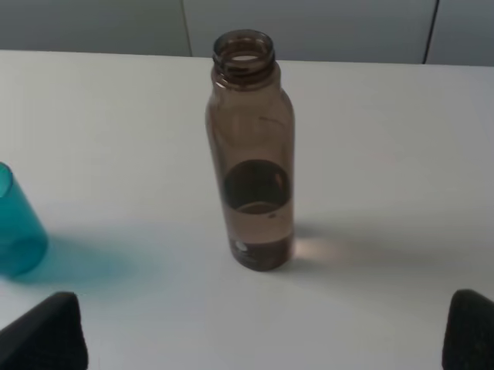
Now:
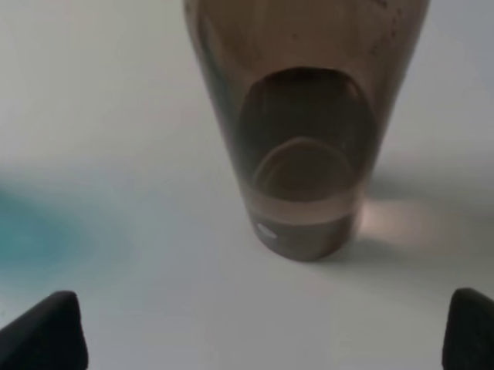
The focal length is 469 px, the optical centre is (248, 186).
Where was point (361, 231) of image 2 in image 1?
[296, 255]
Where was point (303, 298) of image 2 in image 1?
[263, 292]
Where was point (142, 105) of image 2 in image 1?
[159, 189]
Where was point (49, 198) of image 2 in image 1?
[99, 244]
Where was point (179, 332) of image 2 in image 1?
[187, 315]
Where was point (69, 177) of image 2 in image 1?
[112, 231]
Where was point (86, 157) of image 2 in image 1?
[123, 220]
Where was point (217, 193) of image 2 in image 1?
[208, 237]
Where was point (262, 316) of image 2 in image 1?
[239, 303]
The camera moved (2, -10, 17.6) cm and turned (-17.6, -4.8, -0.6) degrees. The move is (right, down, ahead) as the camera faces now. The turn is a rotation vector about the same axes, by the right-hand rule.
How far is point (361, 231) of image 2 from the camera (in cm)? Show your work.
Same point in image 1: (296, 255)
Lens distortion: small
With the camera's turn undone = (296, 255) rotated by (17.6, 4.8, 0.6) degrees = (337, 110)
Shift in y = 110 − 231 = -121 px
Pixels from centre = 110 − 186 = -76 px
Depth = (focal length × move down − pixels from centre × move ahead) / shift = (469 × (-10) − (-76) × 17.6) / (-121) = (-4690 − (-1337.6)) / (-121) = -3352.4 / (-121) = 27.7 cm
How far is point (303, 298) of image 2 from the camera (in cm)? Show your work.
Same point in image 1: (263, 292)
Lens distortion: small
With the camera's turn undone = (263, 292) rotated by (17.6, 4.8, 0.6) degrees = (302, 147)
Shift in y = 147 − 298 = -151 px
Pixels from centre = 147 − 186 = -39 px
Depth = (focal length × move down − pixels from centre × move ahead) / shift = (469 × (-10) − (-39) × 17.6) / (-151) = (-4690 − (-686.4)) / (-151) = -4003.6 / (-151) = 26.5 cm
